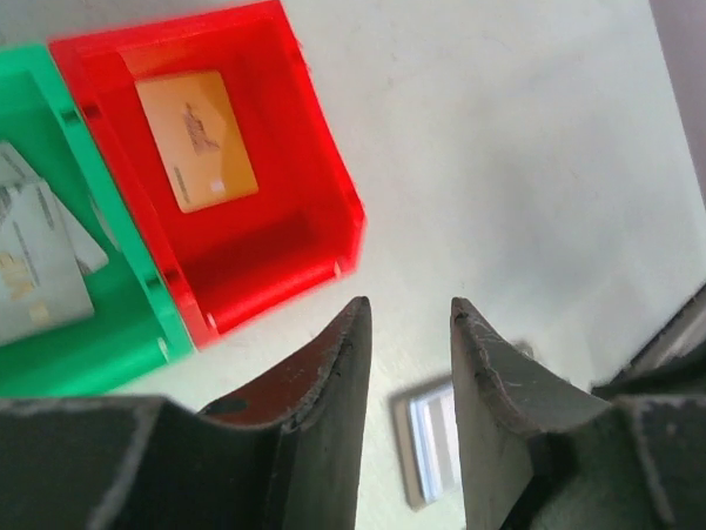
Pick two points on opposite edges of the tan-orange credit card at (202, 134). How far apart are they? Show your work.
Actual size ≈ 5.3 cm
Endpoints: (158, 150), (236, 123)
Apparent size = √((236 - 158)² + (150 - 123)²) = 83 px
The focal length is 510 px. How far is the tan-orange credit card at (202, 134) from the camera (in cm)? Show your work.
Depth = focal length × actual size / apparent size = 510 × 5.3 / 83 = 32.6 cm
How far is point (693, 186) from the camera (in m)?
0.64
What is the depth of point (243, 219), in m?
0.35
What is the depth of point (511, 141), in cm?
48.0
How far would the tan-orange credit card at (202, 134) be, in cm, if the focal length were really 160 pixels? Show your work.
Depth = focal length × actual size / apparent size = 160 × 5.3 / 83 = 10.2 cm
